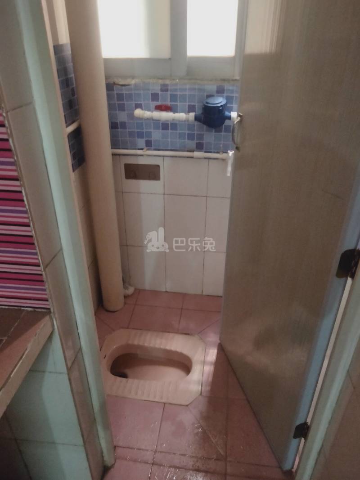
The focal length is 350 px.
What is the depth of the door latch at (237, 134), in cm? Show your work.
Edge pixels: (238, 112), (234, 149)
Physical span ≈ 11.7 cm
Apparent span = √((238 - 234)² + (149 - 112)²) = 37 px
Distance = focal length × physical span / apparent span = 350 × 11.7 / 37 = 110.7 cm
